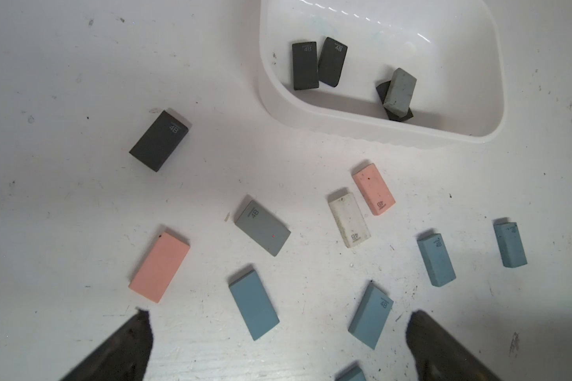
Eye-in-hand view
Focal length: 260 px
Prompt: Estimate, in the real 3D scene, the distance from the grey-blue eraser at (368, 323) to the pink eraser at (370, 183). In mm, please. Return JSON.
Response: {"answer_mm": 121}

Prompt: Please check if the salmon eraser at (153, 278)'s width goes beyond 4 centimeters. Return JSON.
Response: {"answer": false}

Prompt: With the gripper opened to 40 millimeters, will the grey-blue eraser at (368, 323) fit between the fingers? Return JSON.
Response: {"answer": true}

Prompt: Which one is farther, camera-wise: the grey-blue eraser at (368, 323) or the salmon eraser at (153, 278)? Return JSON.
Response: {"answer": "grey-blue eraser"}

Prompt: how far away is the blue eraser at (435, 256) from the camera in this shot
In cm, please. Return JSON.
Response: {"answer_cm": 26.9}

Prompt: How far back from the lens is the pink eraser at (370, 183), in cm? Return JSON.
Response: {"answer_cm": 26.4}

